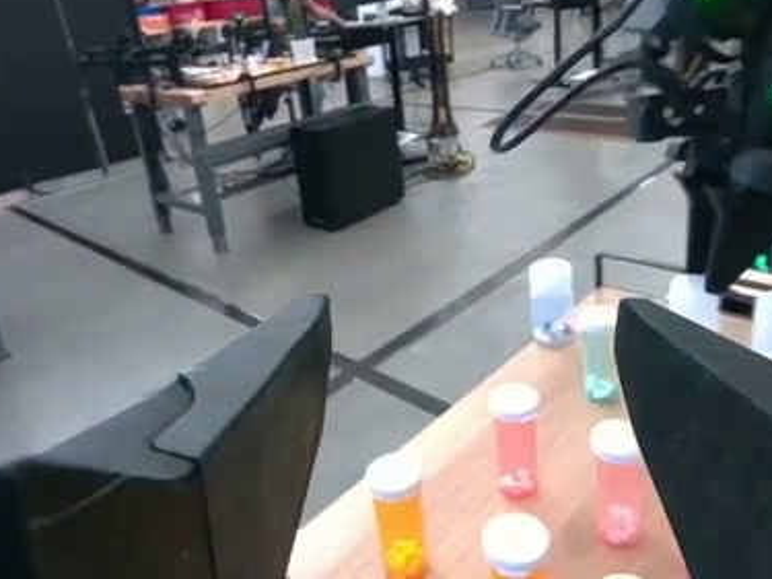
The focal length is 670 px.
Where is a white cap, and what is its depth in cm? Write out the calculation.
Position in the image: (515, 536)
Endpoints: (482, 545), (548, 545)
Size in the image = 548 − 482 = 66 px
Physical size ≈ 2.7 cm
Distance = focal length × physical size / size in the image = 670 × 2.7 / 66 = 27.4 cm
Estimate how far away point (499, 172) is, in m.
4.363
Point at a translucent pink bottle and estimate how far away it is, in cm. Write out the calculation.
Position in the image: (515, 400)
Endpoints: (513, 384), (513, 499)
Size in the image = 499 − 384 = 115 px
Physical size ≈ 6.7 cm
Distance = focal length × physical size / size in the image = 670 × 6.7 / 115 = 39.0 cm
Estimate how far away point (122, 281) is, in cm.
324.1
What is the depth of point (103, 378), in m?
2.435
